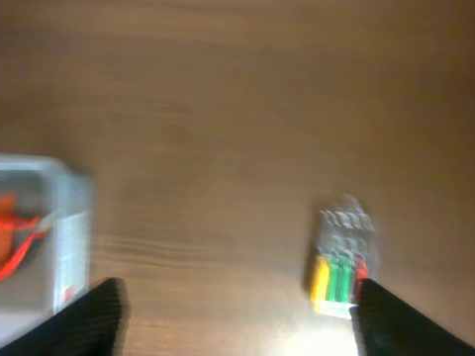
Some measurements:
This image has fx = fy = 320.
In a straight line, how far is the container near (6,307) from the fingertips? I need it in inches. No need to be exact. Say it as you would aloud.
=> Sixteen inches.
